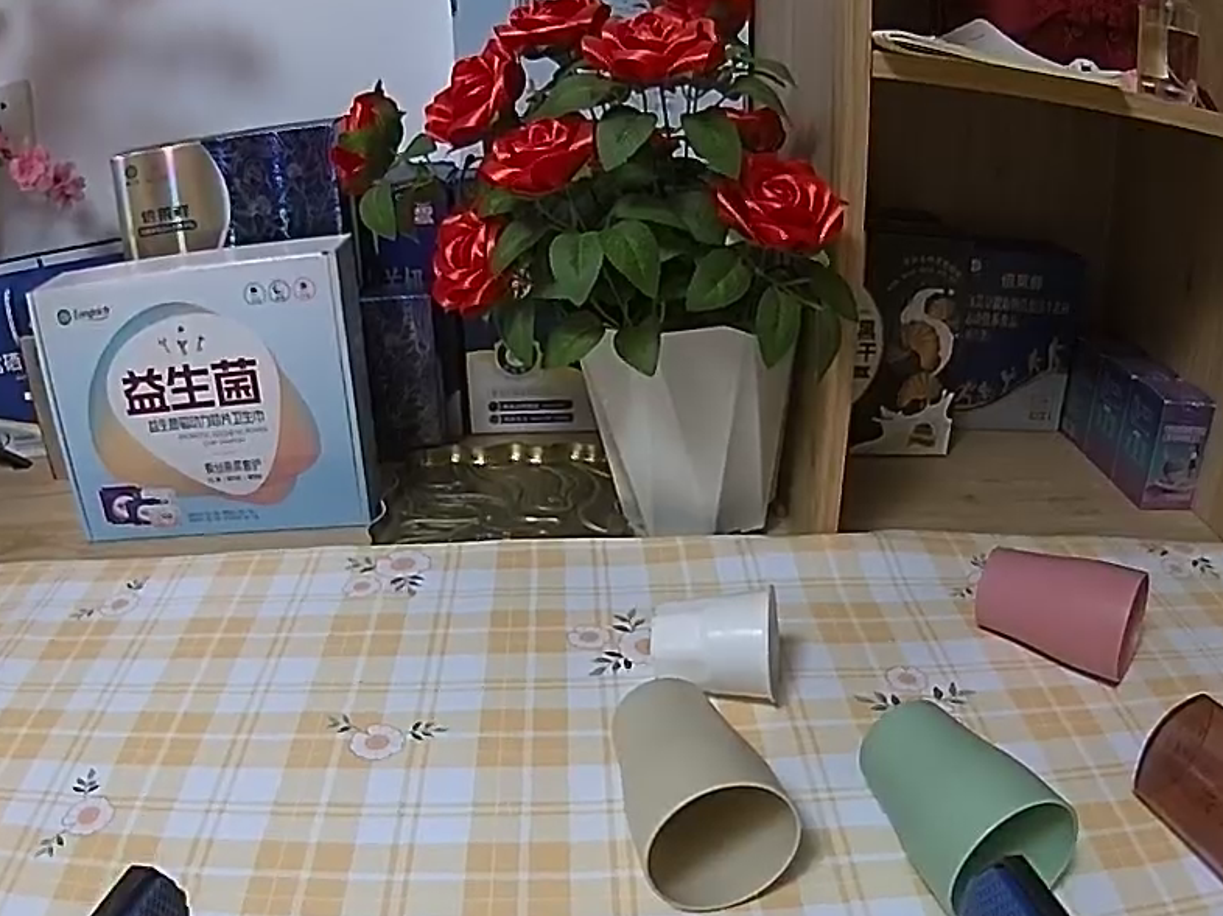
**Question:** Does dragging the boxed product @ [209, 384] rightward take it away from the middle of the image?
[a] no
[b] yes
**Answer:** a

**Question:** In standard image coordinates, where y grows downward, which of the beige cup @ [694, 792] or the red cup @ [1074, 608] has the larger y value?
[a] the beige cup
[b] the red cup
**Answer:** a

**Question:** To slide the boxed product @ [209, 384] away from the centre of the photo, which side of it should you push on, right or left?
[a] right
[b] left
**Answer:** a

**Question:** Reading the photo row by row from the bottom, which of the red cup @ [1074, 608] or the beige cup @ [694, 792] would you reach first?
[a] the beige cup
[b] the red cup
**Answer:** a

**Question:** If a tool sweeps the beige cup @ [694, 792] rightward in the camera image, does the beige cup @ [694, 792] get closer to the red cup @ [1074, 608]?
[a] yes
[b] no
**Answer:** a

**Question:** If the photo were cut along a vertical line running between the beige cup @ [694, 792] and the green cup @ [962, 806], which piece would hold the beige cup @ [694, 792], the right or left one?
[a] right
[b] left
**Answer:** b

